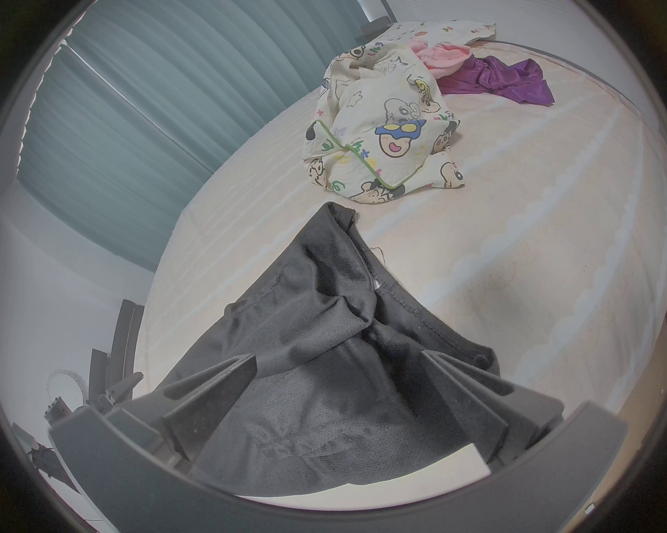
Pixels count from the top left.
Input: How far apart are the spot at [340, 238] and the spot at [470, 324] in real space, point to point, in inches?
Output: 4.6 in
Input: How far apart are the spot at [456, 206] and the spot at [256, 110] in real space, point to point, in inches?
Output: 61.3 in
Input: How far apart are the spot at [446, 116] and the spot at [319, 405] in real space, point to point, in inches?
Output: 11.1 in
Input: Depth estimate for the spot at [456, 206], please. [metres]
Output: 0.131 m
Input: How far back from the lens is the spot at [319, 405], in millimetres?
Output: 97 mm
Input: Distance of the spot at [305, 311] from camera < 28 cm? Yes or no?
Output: yes
